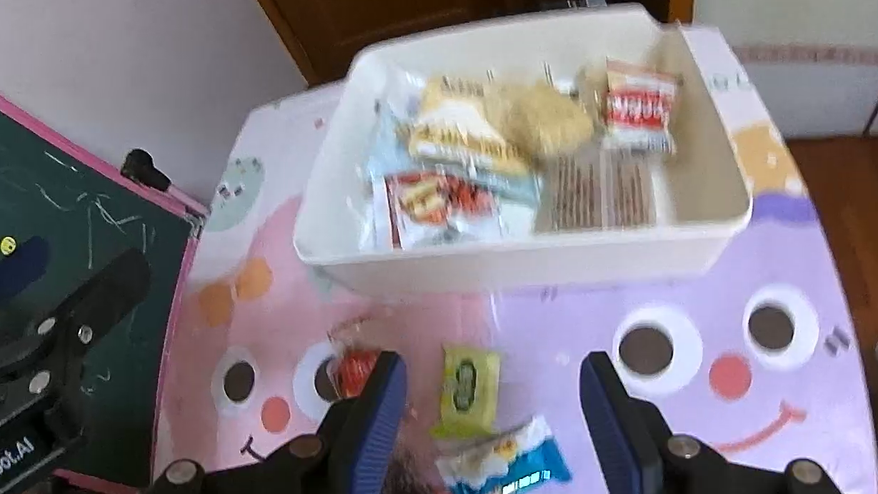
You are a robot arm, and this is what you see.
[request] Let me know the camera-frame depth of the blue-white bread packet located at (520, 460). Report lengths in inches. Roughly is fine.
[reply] 10 inches.
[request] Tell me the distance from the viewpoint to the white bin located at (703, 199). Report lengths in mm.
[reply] 314 millimeters.
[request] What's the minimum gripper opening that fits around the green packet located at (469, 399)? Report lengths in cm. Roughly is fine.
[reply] 4 centimeters.
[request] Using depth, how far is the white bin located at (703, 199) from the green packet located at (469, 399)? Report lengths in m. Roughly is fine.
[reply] 0.23 meters.
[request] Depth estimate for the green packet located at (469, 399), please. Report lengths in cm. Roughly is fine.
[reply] 29 centimeters.
